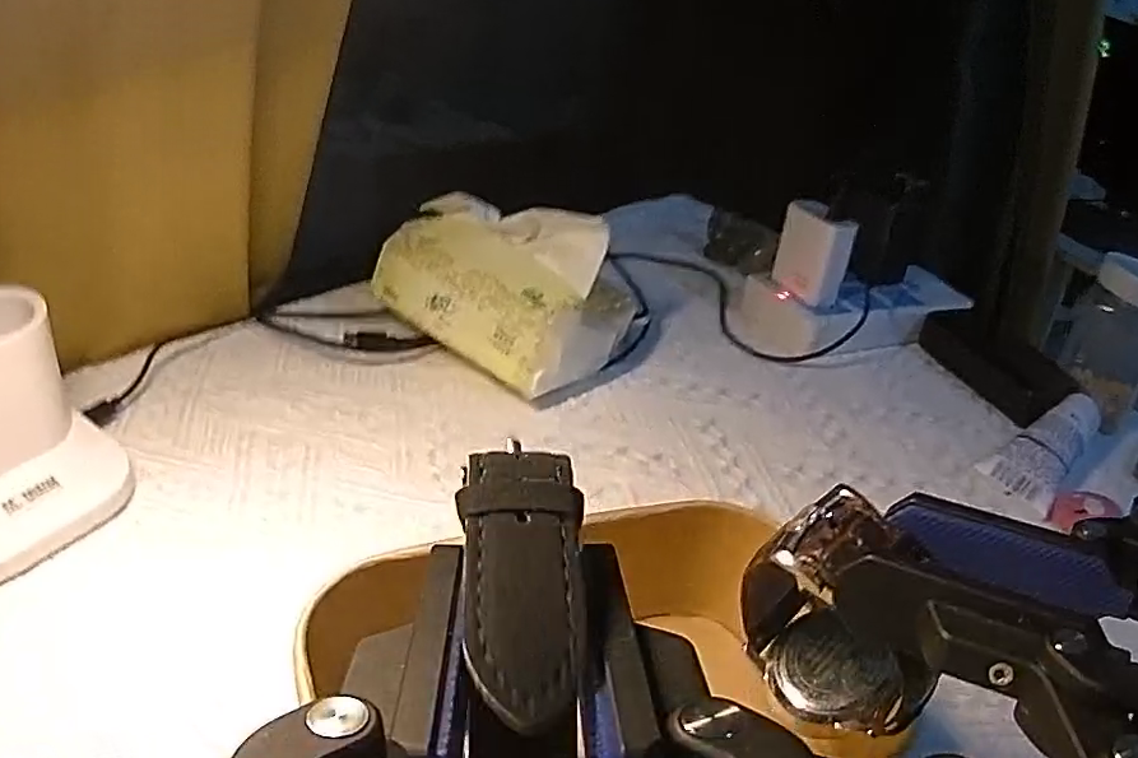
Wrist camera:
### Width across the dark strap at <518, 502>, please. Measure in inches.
Best guess: 0.6 inches.

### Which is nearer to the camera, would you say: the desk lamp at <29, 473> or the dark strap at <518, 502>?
The nearer one is the dark strap.

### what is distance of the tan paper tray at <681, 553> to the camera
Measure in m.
0.261 meters or so.

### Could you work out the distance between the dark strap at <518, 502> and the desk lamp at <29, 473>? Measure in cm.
I get 27.1 centimeters.

